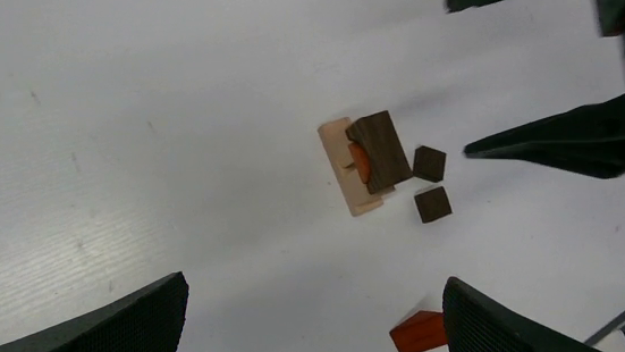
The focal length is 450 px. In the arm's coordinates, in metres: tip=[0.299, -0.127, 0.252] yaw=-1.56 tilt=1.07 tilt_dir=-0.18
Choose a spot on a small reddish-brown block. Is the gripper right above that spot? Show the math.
Small reddish-brown block: pixel (420, 334)
Where the gripper would land: (226, 290)
Offset right in the image ~ 0.177 m
Offset up in the image ~ -0.037 m
Image right, in the arm's axes = (cos(yaw), sin(yaw)) = (cos(-1.56), sin(-1.56)) = (0.011, -1.000)
Image up, in the arm's axes = (-sin(yaw), cos(yaw)) = (1.000, 0.011)
Move = offset right * image right + offset up * image up = 0.177 * (0.011, -1.000) + (-0.037) * (1.000, 0.011) = (-0.035, -0.177) m
Goal = tip + move = (0.299, -0.127) + (-0.035, -0.177) = (0.264, -0.304) m
Distance to move = sqrt((-0.035)**2 + (-0.177)**2) = 0.180 m
Lined up (within 0.02 m)? 0.180 >= 0.02, so no
